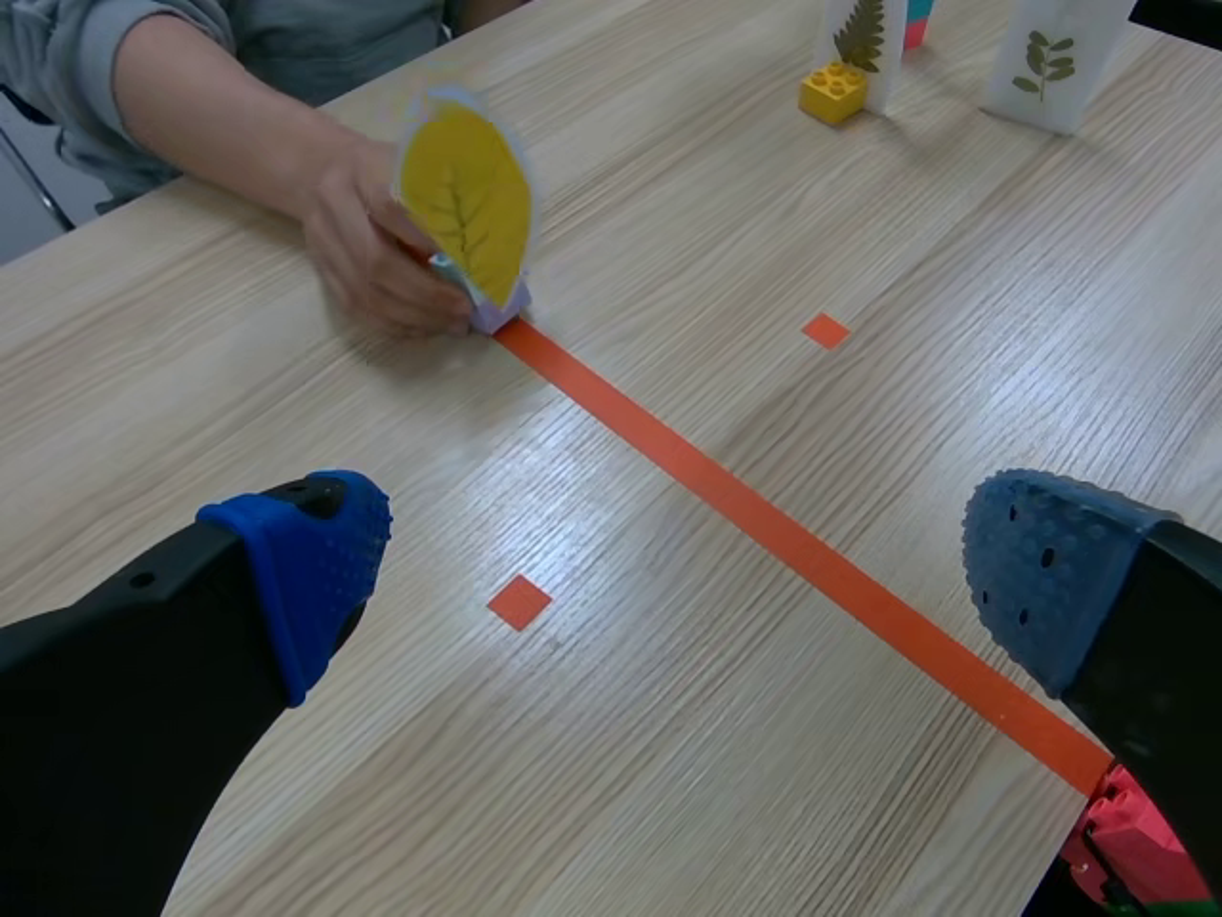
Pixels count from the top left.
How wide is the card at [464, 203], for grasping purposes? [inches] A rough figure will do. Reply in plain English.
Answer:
Around 3 inches, I'd say.
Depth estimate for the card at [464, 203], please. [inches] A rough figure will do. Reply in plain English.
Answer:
12 inches from the camera.
